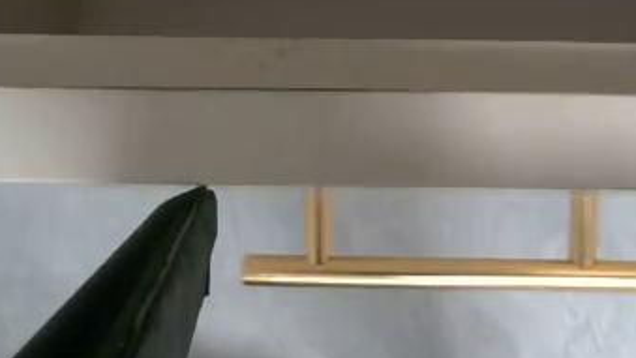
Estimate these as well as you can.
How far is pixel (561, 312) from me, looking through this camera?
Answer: 25.3 inches
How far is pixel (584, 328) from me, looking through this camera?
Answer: 25.0 inches
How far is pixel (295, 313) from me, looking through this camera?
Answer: 27.0 inches
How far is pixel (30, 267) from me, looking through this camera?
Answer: 29.6 inches
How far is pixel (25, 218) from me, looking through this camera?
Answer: 29.4 inches
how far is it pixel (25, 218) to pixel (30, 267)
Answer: 2.2 inches
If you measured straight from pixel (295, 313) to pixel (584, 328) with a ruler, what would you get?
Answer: 12.5 inches
